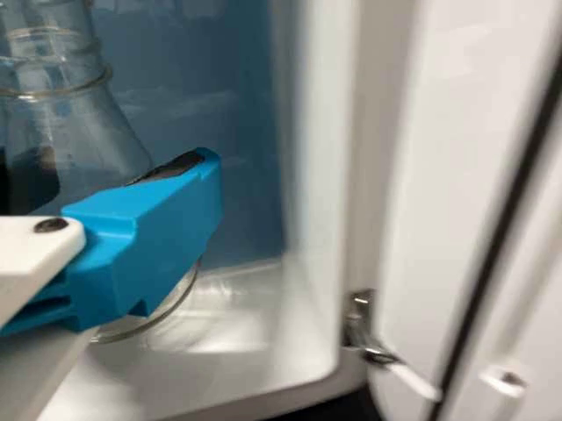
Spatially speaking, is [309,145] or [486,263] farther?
[309,145]

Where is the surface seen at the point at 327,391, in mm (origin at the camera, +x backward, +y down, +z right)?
(-182, 85, 24)

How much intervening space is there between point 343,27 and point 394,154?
0.037m

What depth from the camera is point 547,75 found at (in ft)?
0.237

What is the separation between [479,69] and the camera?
0.267 ft

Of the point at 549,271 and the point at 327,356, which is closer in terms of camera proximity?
the point at 549,271

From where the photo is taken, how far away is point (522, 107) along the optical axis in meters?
0.078

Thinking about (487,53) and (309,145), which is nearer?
(487,53)

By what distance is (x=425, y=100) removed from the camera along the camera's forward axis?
0.311 ft

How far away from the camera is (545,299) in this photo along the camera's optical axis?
0.093 m

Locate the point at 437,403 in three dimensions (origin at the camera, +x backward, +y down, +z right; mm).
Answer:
(-134, 67, 55)

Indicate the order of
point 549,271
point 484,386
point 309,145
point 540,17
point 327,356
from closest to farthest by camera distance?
1. point 540,17
2. point 549,271
3. point 484,386
4. point 309,145
5. point 327,356

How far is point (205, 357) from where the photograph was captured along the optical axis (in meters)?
0.186

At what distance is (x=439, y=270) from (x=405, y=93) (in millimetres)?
51

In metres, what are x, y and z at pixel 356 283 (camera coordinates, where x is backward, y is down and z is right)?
(-0.144, 0.027, 0.030)

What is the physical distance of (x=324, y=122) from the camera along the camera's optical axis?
0.125 metres

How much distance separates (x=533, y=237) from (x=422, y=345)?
5.8cm

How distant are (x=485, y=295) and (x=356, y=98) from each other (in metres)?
0.062

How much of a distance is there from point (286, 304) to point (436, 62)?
149mm

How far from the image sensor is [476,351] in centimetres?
11.1

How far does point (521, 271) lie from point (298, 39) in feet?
0.321

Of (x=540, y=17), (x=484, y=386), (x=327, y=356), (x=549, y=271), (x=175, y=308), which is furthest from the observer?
(x=175, y=308)

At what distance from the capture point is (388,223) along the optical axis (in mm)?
122
